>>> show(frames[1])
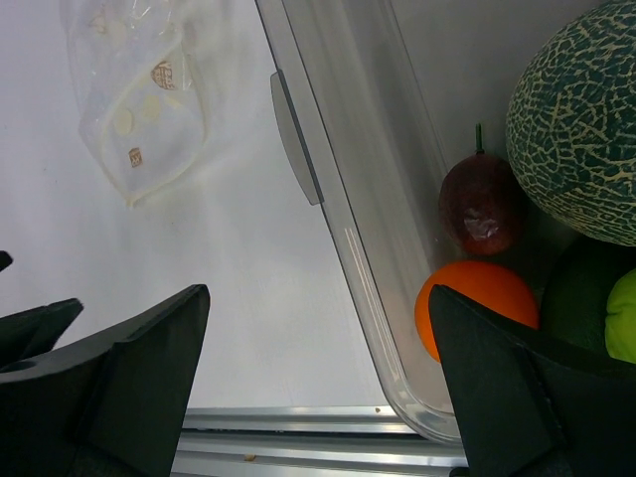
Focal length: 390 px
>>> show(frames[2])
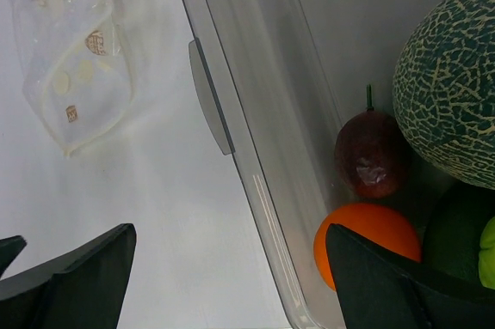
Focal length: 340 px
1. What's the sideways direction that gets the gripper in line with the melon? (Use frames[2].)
right
